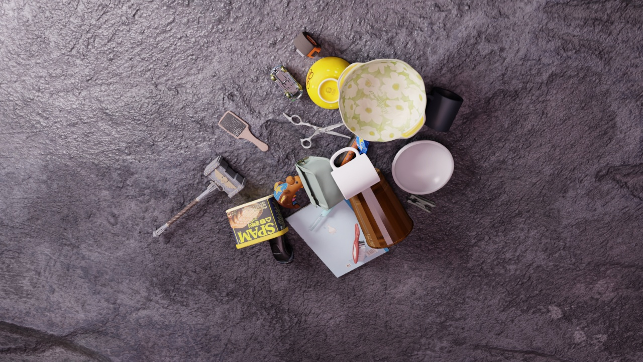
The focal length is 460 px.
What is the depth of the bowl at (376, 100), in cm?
101.0
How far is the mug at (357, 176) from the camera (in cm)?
107.2
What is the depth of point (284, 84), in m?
1.044
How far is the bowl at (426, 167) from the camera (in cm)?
114.0
